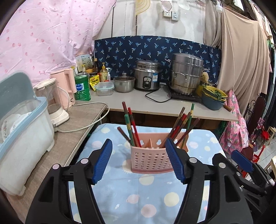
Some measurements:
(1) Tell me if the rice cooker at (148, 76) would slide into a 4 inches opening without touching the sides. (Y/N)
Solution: N
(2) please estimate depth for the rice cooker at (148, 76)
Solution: Roughly 32.6 inches
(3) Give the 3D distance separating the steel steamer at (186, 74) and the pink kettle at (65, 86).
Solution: Roughly 32.1 inches
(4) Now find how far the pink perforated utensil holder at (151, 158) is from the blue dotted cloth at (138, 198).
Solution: Roughly 5.7 inches
